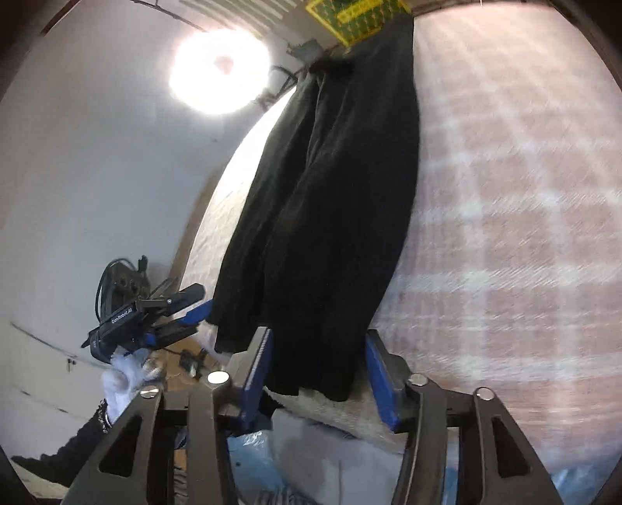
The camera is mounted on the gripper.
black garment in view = Yes
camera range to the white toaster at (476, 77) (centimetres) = Not in this picture
